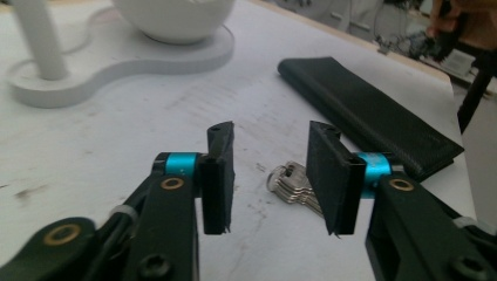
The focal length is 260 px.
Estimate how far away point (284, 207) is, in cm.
17.3
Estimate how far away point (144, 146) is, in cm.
18.6
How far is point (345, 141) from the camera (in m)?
0.24
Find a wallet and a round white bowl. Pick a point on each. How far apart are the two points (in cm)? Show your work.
Wallet: pixel (382, 127), depth ≈ 23.6 cm
Round white bowl: pixel (176, 21), depth ≈ 24.9 cm
Gap in the image plane ≈ 22.2 cm
Depth gap = 24.9 − 23.6 = 1.3 cm
Straight-line distance = √(gap in the image plane² + depth gap²) = √(22.2² + 1.3²) = 22.2 cm
